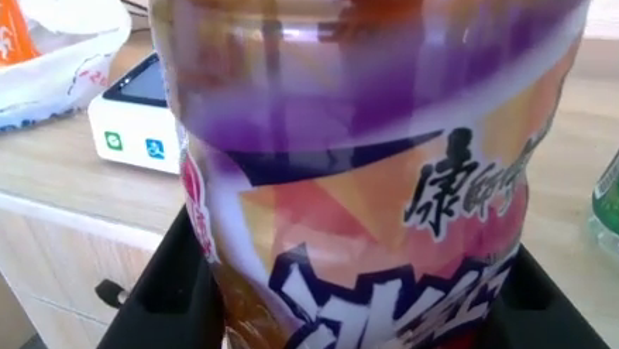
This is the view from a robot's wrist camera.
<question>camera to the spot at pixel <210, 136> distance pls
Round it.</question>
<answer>Close to 0.07 metres.</answer>
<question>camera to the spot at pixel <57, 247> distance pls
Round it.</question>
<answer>Close to 0.41 metres.</answer>
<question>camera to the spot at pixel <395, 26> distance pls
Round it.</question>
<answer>Close to 0.05 metres.</answer>
